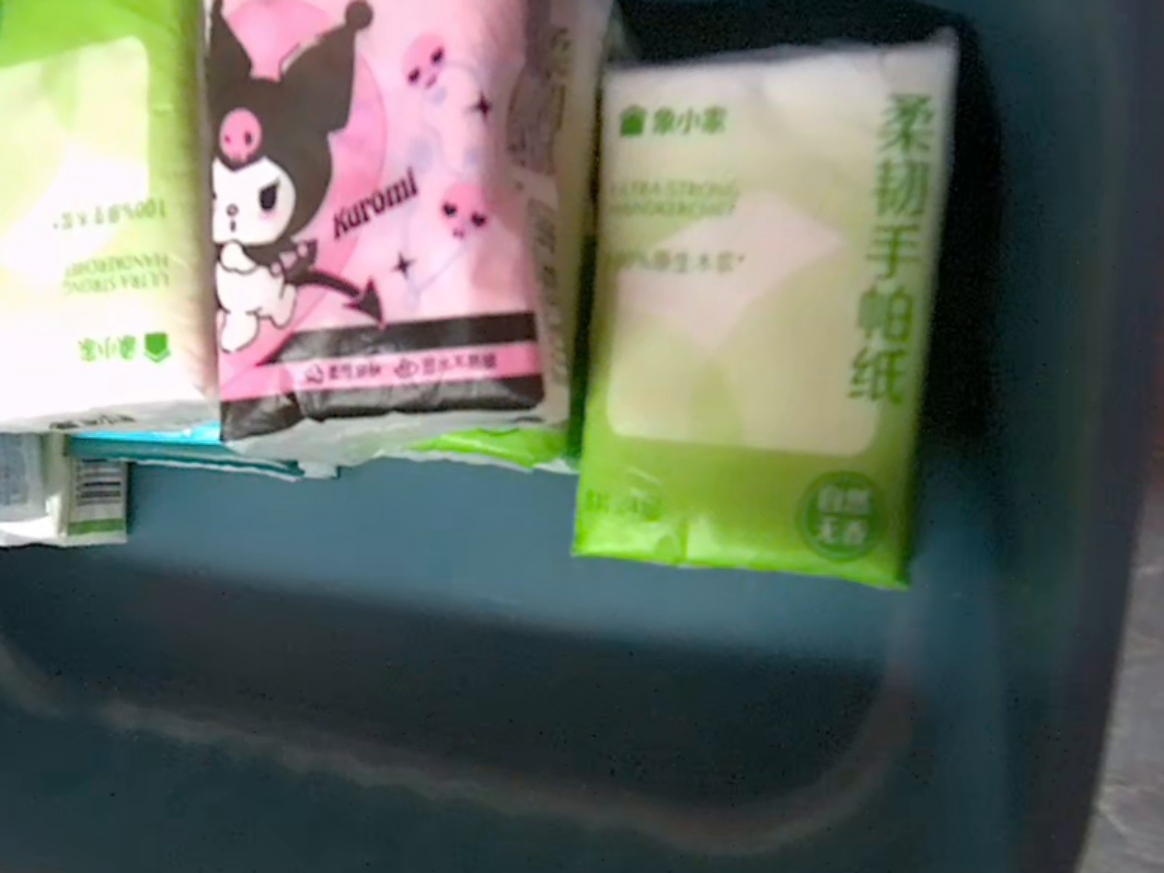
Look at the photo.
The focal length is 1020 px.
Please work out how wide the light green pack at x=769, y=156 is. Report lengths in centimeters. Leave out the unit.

4.8

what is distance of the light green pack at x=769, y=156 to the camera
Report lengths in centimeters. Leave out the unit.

15.0

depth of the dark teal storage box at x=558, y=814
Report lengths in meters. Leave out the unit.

0.196

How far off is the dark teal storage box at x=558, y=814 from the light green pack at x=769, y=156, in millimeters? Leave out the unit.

115

